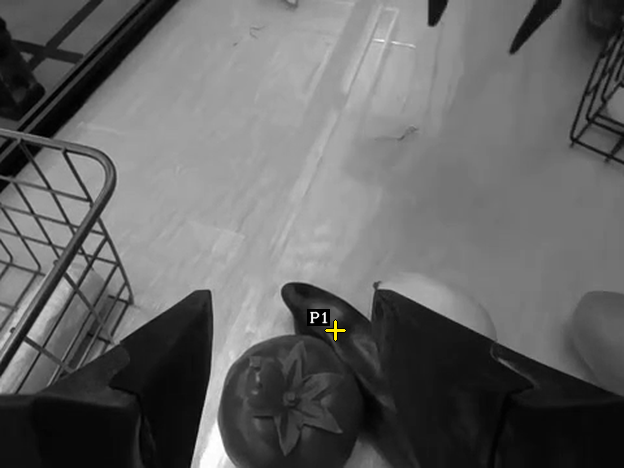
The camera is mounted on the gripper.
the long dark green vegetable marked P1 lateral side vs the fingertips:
right
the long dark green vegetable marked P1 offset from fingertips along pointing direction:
103 millimeters
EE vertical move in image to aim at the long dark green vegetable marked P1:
down
